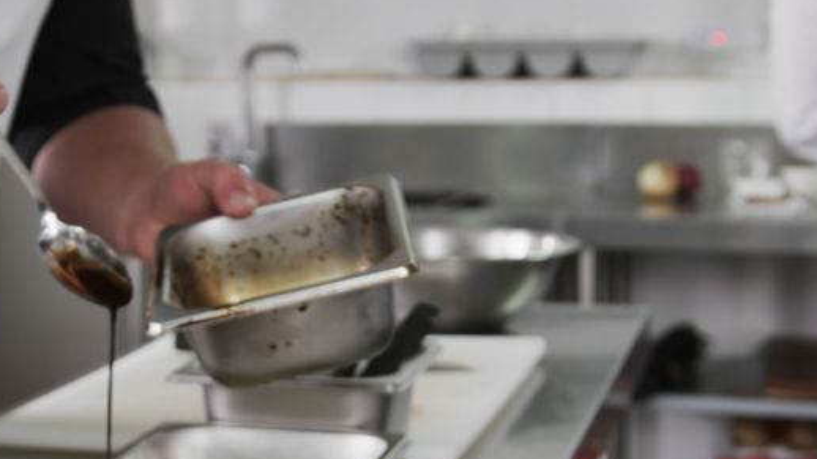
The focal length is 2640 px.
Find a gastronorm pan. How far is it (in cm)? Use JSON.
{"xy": [319, 398], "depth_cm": 171.3}
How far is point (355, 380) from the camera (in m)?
1.69
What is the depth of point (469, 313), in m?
2.20
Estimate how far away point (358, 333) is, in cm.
167.2
